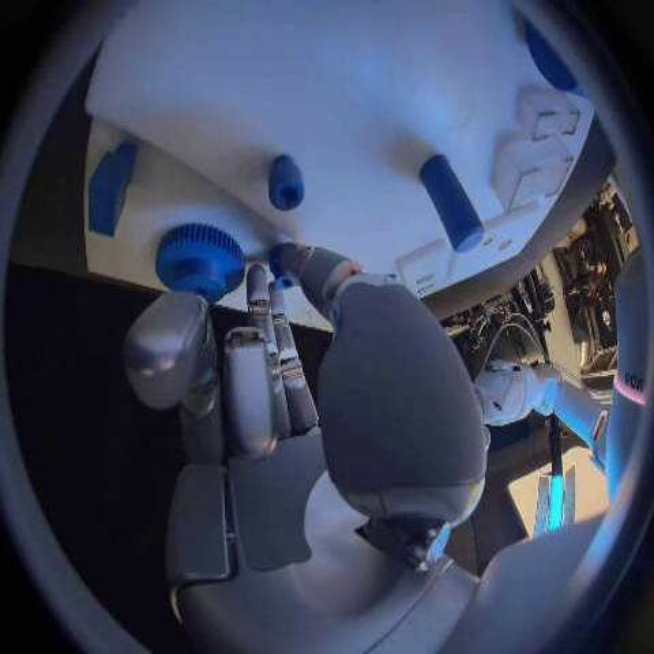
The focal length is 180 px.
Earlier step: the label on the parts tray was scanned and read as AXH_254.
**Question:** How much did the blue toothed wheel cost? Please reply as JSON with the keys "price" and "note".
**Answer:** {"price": null, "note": "The price can't be told from the photo."}

**Question:** Range to the spot at <220, 156>, in m? Reply in plain English.
**Answer:** 0.049 metres.

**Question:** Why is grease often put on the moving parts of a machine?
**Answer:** To reduce friction and wear

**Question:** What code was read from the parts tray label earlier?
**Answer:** AXH_254

**Question:** Give the 3D distance separating the spot at <436, 230> and the blue gear at pixel <199, 258>. In m, please. Reply in plain English.
**Answer:** 0.180 metres or so.

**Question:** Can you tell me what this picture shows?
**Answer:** A grey robotic hand reaches toward a pale surface holding several blue parts, including a toothed wheel and cylindrical pieces, with another robot hand and some equipment off to the right.

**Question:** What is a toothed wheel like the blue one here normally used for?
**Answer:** Transmitting rotation between machine parts

**Question:** How far is the blue gear at pixel <199, 258> from me, looking through this camera, in m? Reply in plain English.
**Answer:** 0.090 metres, roughly.

